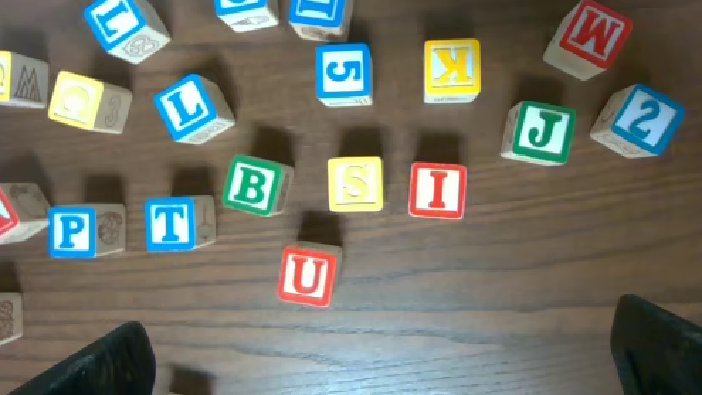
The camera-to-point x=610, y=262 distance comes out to 26.9 cm.
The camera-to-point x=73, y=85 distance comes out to 27.5 cm.
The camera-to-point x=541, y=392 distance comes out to 27.7 cm.
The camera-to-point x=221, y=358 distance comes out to 30.2 cm.
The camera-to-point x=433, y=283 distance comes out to 28.3 cm.
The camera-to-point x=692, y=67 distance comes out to 26.0 cm.
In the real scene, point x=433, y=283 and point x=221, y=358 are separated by 14.4 cm, point to point.
